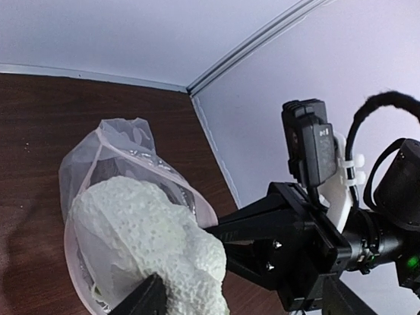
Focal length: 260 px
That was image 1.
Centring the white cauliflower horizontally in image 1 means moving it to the right.
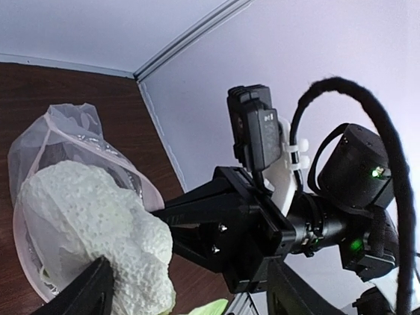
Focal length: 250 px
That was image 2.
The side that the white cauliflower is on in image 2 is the left.
